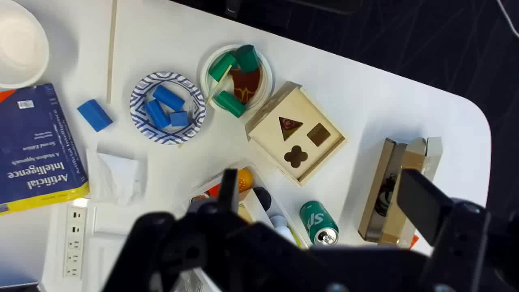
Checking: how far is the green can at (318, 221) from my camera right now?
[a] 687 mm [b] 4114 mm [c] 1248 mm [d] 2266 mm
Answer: [a]
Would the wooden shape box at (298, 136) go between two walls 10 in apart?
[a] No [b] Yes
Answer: [b]
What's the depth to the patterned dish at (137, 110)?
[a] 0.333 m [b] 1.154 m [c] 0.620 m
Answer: [c]
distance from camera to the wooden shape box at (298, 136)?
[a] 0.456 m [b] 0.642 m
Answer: [b]
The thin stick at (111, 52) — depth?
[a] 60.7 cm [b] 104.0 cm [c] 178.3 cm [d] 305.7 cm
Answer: [a]
